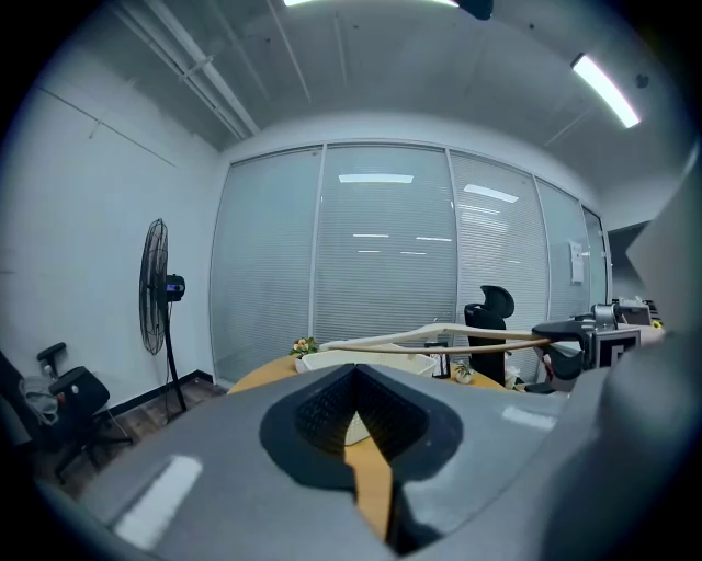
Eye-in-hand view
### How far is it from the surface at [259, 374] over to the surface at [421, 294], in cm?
Approx. 104.9 centimetres

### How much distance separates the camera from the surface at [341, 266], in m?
Approx. 1.163 metres

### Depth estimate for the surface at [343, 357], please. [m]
Approx. 0.529 metres

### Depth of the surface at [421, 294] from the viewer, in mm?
Approx. 1107 millimetres

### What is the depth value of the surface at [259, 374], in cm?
Approx. 53.6 centimetres

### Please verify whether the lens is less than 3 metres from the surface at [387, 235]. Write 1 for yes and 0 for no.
1

